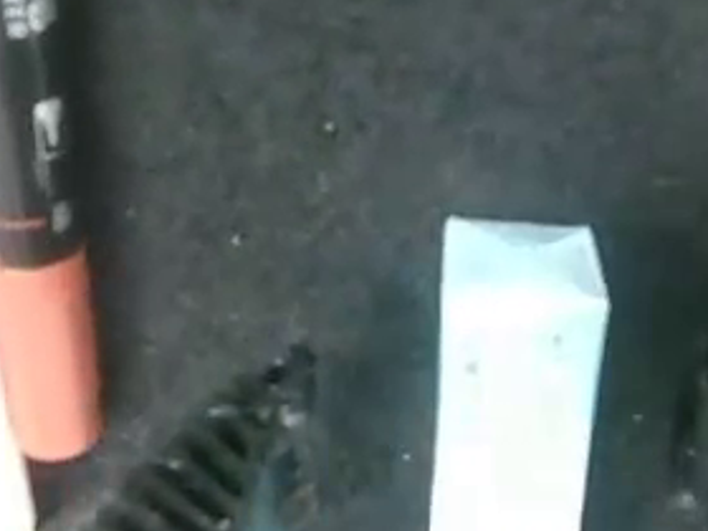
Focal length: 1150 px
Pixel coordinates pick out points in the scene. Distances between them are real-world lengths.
1. Could you work out the distance between the point at (362, 102) and the point at (236, 529)?
about 0.045 m
2. Q: distance between the pale blue block at (514, 471) and the point at (236, 244)?
about 0.039 m
3. Give an estimate of the distance between the point at (547, 522) and the point at (501, 499).
about 0.006 m
4. In this picture, how far from the camera is the point at (501, 499)?
about 0.125 m
5. What depth does the camera see the pale blue block at (514, 471) at?
about 0.122 m
